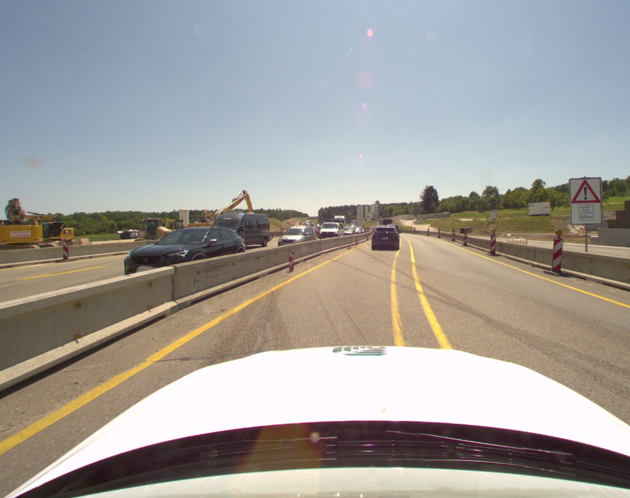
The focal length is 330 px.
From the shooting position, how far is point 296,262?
535 inches

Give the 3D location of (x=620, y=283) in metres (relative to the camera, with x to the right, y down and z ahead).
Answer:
(7.71, 0.88, 7.45)

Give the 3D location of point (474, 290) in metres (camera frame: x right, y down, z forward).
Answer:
(3.69, 0.96, 7.20)

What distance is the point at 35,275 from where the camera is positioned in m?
13.4

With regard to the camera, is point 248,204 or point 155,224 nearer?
point 155,224

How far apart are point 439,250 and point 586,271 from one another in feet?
37.6

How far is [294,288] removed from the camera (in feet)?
26.9

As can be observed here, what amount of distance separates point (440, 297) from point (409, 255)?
10450 millimetres

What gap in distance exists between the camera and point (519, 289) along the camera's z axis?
7.20 meters

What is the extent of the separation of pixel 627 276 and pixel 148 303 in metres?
10.5

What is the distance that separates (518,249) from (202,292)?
1390cm

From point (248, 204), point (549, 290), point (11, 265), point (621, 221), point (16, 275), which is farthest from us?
point (248, 204)

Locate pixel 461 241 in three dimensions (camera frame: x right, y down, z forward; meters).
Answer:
(14.57, -0.72, 30.65)

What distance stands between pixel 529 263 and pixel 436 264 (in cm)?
425

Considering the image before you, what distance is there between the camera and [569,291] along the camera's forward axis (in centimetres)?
718

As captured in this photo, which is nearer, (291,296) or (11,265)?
(291,296)

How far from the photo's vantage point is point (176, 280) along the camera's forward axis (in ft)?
21.2

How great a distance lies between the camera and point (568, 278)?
888cm

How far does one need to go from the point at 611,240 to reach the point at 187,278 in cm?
4445

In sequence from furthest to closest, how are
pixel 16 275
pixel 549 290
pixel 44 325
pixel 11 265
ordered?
pixel 11 265 → pixel 16 275 → pixel 549 290 → pixel 44 325

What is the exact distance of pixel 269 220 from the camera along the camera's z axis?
25834 millimetres

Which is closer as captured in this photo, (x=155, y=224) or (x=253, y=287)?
(x=253, y=287)

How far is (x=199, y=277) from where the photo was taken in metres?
7.19
